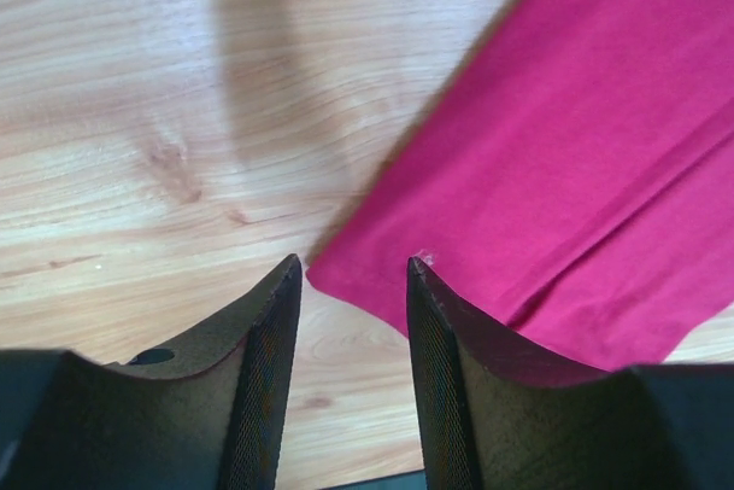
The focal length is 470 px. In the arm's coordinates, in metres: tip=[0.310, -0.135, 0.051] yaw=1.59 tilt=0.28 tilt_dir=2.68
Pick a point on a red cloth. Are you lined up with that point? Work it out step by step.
Red cloth: at (563, 187)
Where the gripper would land: (339, 194)
Offset right in the image ≈ 0.093 m
Offset up in the image ≈ -0.004 m
Image right, in the arm's axes = (cos(yaw), sin(yaw)) = (cos(1.59), sin(1.59)) = (-0.019, 1.000)
Image up, in the arm's axes = (-sin(yaw), cos(yaw)) = (-1.000, -0.019)
Move = offset right * image right + offset up * image up = 0.093 * (-0.019, 1.000) + (-0.004) * (-1.000, -0.019) = (0.002, 0.093) m
Target = tip + move = (0.310, -0.135) + (0.002, 0.093) = (0.312, -0.042) m
Length of the move = sqrt(0.002^2 + 0.093^2) = 0.093 m
Lined up (within 0.02 m)? 0.093 >= 0.02, so no
